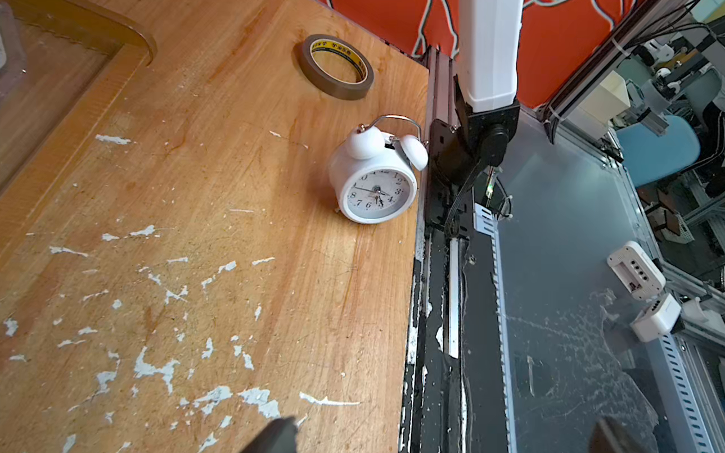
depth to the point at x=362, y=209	40 centimetres.
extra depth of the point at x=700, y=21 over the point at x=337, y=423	24 centimetres.
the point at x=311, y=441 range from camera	30 centimetres.
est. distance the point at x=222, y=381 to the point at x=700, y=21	85 centimetres.
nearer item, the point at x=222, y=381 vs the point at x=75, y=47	The point at x=222, y=381.
